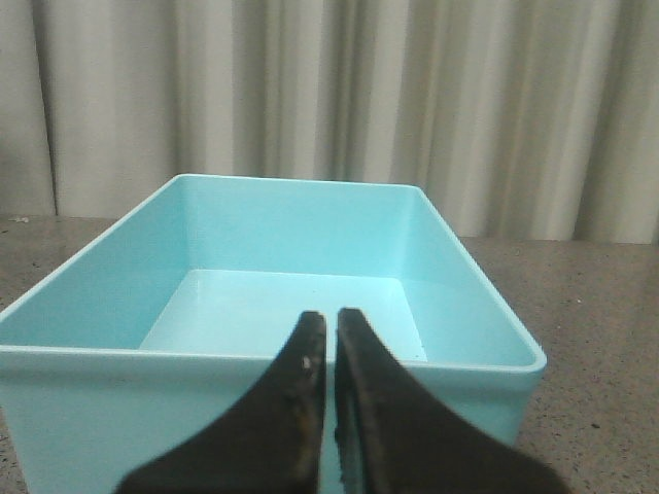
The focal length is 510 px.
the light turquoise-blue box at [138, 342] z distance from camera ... 15.1 in
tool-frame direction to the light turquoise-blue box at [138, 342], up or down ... down
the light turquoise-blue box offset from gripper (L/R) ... left 5.5 in
